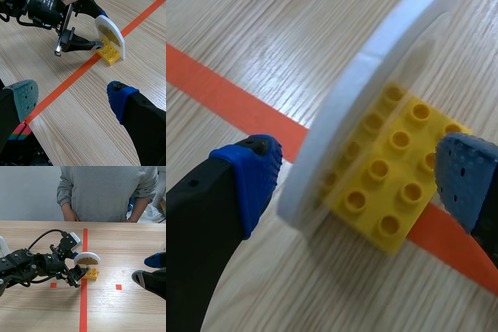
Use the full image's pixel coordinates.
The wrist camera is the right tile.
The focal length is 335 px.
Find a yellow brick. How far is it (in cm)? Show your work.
Position in the image: (393, 178)
Opposite edges: (354, 227), (428, 106)
Size in pixels = sqrt((428 - 354)^2 + (227 - 106)^2) = 142 px
Physical size: about 6.2 cm
Depth = focal length * physical size / size in pixels = 335 * 6.2 / 142 = 14.6 cm
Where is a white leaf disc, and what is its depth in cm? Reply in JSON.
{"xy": [371, 87], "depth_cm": 7.6}
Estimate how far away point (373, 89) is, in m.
0.079
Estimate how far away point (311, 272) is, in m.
0.148
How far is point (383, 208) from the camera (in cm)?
13.5
